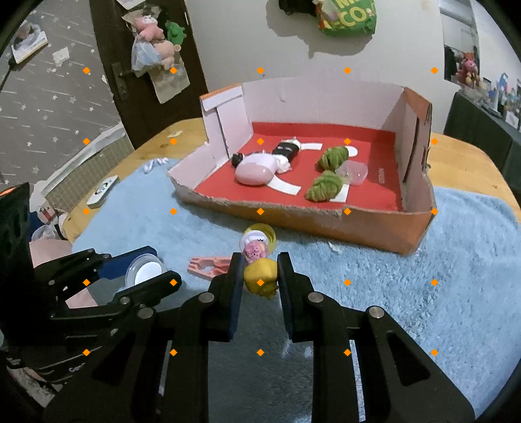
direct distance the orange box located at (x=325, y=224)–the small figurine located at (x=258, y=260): 6.7 cm
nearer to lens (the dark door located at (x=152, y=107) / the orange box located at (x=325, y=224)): the orange box
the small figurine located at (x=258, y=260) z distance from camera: 11.3 cm
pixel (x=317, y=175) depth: 24.5 cm
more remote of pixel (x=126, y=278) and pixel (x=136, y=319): pixel (x=126, y=278)
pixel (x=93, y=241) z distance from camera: 24.3 cm
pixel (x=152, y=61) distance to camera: 81.6 cm
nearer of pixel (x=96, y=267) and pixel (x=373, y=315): pixel (x=373, y=315)
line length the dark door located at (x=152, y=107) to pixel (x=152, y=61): 32.7 cm
